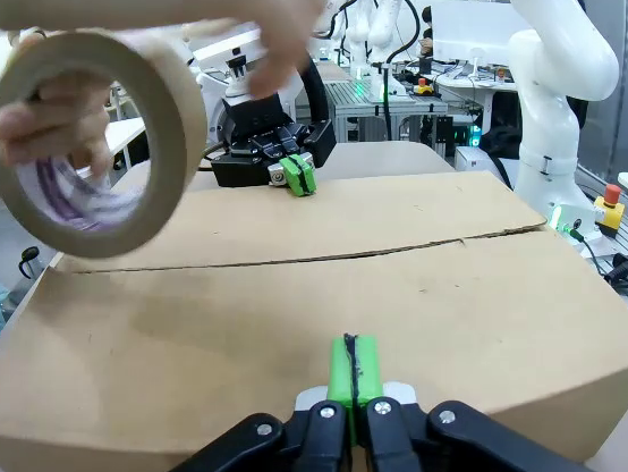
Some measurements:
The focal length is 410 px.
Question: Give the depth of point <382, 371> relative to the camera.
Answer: 16.3 centimeters

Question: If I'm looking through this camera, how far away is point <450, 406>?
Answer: 10.0 centimeters

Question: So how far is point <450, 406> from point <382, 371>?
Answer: 6.4 centimeters

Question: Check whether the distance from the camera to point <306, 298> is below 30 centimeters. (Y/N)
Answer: Y

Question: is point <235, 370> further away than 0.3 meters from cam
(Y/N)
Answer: N

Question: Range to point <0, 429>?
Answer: 12.9 centimeters

